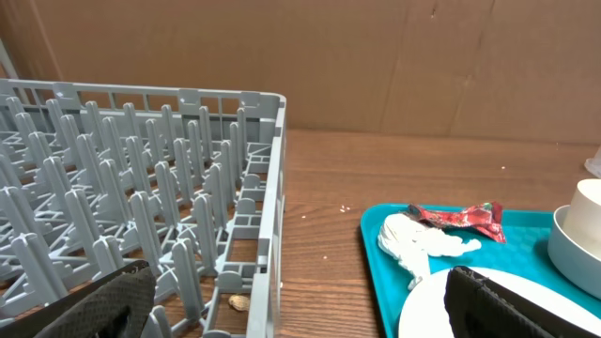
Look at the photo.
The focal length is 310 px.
<question>If the cup were moved farther out on its current side of the gripper, which way would it go in the image, left or right?</question>
<answer>right</answer>
<question>Would the cup survive a crop that discards everything to the right of the gripper?</question>
<answer>no</answer>
